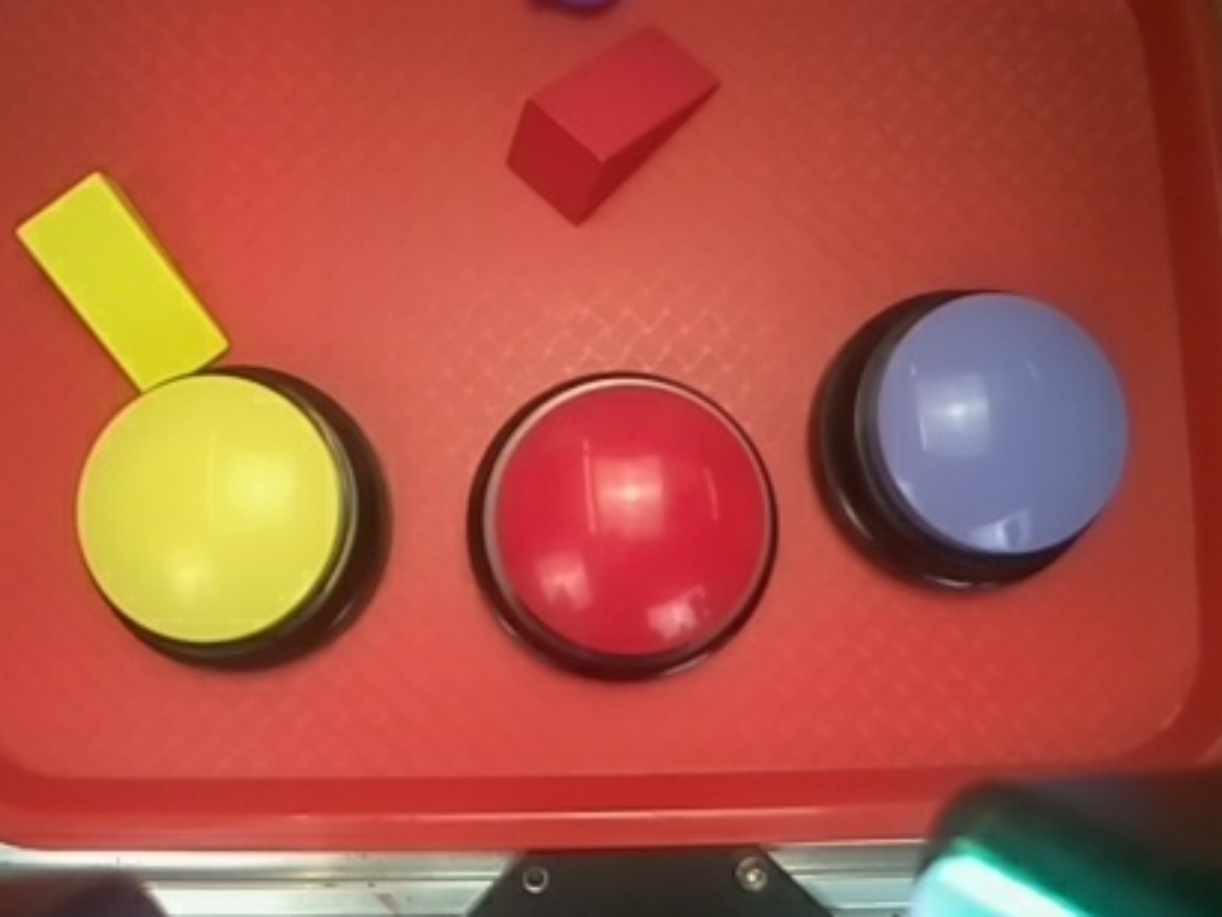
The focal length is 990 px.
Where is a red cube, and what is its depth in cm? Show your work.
Pixel: (608, 120)
Opposite edges: (530, 186), (673, 43)
Apparent size = sqrt((673 - 530)^2 + (186 - 43)^2) = 202 px
True size: about 6.3 cm
Depth = focal length * true size / apparent size = 990 * 6.3 / 202 = 30.9 cm
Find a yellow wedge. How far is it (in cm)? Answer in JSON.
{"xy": [118, 279], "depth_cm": 27.7}
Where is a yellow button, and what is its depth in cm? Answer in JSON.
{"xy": [219, 512], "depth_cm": 25.2}
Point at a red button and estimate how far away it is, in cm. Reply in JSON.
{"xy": [628, 518], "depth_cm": 25.5}
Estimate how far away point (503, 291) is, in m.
0.298
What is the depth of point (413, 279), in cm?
29.8
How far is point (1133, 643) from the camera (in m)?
0.294
